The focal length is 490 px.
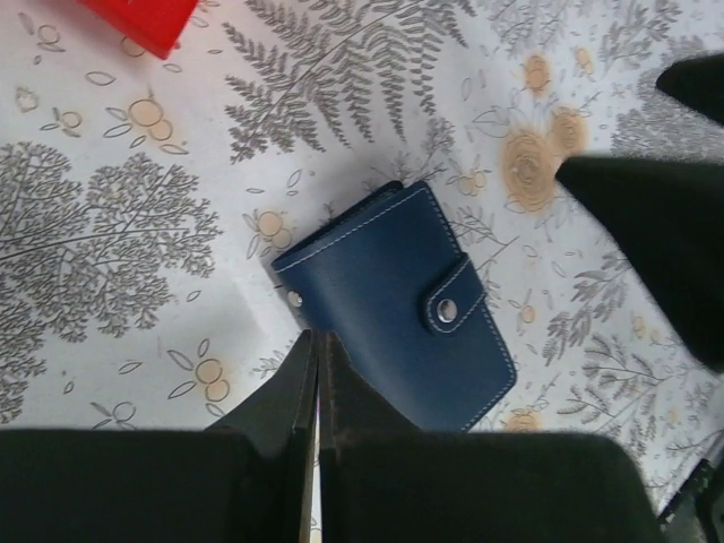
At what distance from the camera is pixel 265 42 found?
0.193m

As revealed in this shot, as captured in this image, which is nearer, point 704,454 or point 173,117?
point 173,117

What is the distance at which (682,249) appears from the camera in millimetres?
150

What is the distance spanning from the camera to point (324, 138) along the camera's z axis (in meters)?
0.205

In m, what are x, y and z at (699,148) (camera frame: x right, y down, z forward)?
(0.240, -0.087, 0.363)

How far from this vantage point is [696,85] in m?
0.187

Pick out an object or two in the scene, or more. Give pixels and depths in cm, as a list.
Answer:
- snap strap (449,309): 20.6 cm

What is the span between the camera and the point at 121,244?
16.2 cm

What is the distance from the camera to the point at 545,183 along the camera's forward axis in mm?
276

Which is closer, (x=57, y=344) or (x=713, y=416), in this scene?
(x=57, y=344)

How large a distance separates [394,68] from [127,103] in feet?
0.392

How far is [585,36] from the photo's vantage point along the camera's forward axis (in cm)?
30.1

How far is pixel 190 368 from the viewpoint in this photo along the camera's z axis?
0.172 metres

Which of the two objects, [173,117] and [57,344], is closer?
[57,344]

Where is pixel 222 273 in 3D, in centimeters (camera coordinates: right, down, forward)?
(-5.3, 0.1, 18.0)

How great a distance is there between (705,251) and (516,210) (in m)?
0.123

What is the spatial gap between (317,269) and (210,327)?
4.5cm

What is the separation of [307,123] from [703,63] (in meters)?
0.146
